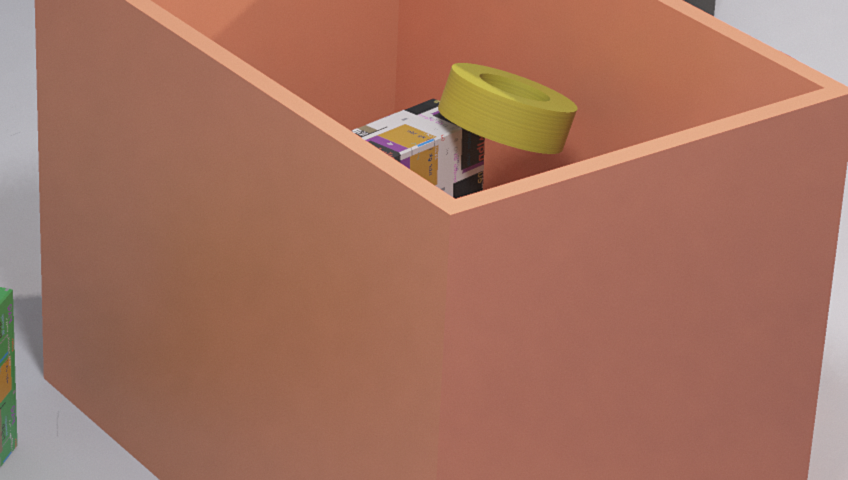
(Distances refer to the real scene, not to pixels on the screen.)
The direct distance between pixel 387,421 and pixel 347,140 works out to 10.9 cm.
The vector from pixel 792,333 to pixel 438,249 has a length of 20.0 cm.
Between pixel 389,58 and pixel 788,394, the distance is 29.4 cm.
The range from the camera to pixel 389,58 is 135.2 cm.
